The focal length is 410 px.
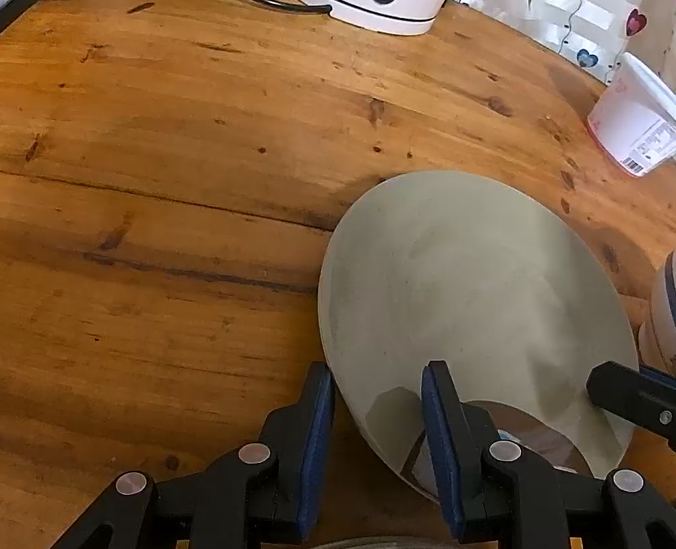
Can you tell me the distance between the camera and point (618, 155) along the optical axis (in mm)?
316

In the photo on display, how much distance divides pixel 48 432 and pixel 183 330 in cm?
6.3

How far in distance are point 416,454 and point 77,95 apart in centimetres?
22.4

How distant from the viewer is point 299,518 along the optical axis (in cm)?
6.7

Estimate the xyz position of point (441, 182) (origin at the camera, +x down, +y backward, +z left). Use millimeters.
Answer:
(-40, -172, -45)

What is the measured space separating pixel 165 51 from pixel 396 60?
6.36 inches

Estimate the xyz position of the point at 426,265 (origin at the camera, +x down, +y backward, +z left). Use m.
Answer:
(-0.004, -0.160, -0.035)

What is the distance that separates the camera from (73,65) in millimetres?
176

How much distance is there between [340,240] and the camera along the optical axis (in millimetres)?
140

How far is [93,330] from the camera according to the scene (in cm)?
12.6

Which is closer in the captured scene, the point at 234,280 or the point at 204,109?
the point at 234,280

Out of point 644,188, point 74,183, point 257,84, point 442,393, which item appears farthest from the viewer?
point 644,188

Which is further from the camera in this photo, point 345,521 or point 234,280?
point 234,280

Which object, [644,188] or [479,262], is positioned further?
[644,188]

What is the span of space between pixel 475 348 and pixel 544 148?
0.690 ft

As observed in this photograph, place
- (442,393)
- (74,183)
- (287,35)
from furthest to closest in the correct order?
1. (287,35)
2. (74,183)
3. (442,393)

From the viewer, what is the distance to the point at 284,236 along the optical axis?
0.17 meters

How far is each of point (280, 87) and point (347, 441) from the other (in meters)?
0.18

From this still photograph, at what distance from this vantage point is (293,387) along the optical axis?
140 millimetres

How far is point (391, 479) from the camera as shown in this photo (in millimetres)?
133

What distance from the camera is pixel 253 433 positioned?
0.420ft

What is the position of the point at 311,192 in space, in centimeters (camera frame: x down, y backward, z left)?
(-3.7, -18.3, 1.2)

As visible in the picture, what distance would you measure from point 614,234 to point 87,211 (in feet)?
1.09
